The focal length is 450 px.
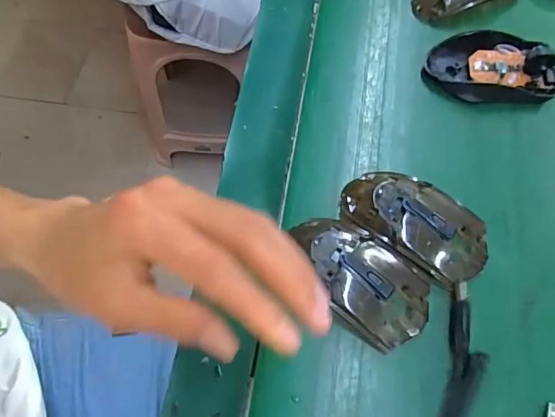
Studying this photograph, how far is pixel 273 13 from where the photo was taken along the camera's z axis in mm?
432

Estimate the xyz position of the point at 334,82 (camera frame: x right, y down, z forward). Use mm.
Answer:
(52, -114, 410)

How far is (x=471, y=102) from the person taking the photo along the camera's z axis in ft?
1.272

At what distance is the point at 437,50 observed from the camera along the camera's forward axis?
1.323 ft

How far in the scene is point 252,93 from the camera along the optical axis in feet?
1.294

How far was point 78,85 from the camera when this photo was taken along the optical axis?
55.04 inches

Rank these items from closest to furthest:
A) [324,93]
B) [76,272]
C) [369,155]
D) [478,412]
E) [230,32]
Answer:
[76,272]
[478,412]
[369,155]
[324,93]
[230,32]

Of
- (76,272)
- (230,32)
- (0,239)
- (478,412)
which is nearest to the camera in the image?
(76,272)

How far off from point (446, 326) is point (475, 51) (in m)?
0.243

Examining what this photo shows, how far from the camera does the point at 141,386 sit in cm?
42.6

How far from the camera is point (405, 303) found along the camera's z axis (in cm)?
30.5

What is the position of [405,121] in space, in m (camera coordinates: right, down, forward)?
(0.108, -0.074, 0.384)

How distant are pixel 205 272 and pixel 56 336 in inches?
12.72

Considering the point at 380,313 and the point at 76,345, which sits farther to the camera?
the point at 76,345

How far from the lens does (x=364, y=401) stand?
0.296m

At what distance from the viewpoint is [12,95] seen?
1.394 meters

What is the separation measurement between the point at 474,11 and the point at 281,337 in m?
0.373

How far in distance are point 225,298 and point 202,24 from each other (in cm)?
69.7

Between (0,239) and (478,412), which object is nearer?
(0,239)

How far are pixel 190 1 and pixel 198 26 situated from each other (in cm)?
5.3

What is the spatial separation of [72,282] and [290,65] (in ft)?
0.897

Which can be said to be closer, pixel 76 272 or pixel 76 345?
pixel 76 272

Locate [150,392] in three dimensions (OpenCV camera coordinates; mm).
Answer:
(-119, 172, 425)
